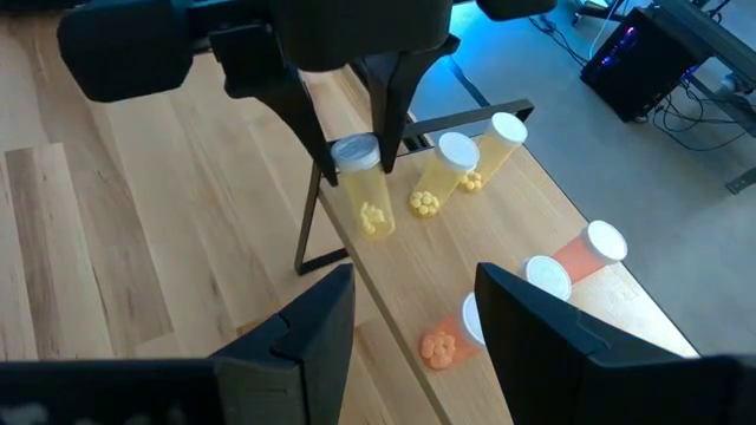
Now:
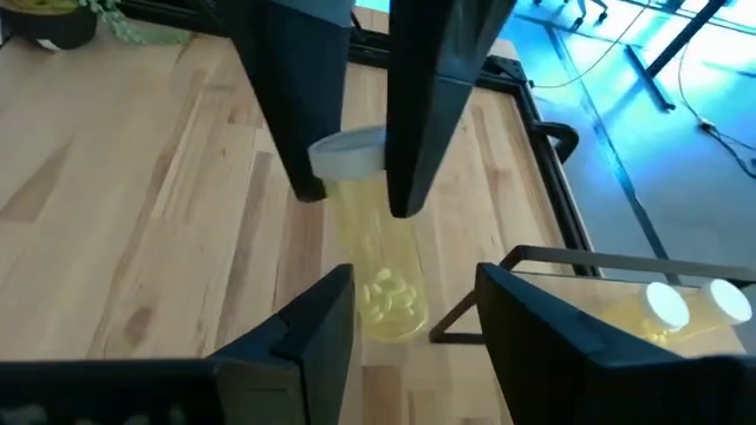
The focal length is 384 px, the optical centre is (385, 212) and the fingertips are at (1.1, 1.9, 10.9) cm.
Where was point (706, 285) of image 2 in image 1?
[489, 120]
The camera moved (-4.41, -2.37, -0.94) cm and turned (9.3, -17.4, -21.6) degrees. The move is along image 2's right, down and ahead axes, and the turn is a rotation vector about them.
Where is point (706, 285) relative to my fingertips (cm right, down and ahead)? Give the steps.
Match in image 1: (489, 120)
Lens distortion: small
Without the rotation = (489, 120) rotated by (-9.3, 17.4, 21.6) degrees = (644, 248)
Parallax in x = 644 − 706 = -62 px
Pixels from centre = 644 − 385 = 259 px
Depth = (focal length × move right − pixels from centre × move ahead) ÷ parallax = (384 × (-4.41) − 259 × (-0.94)) ÷ (-62) = (-1693.44 − (-243.46)) ÷ (-62) = -1449.98 ÷ (-62) = 23.4 cm
Right of the camera ≈ 19.8 cm
Down from the camera ≈ 4.5 cm
Offset = (right, down, depth) − fingertips = (19.8, 4.5, 23.4) − (1.1, 1.9, 10.9) = (18.7, 2.6, 12.5) cm
Between the fingers? no
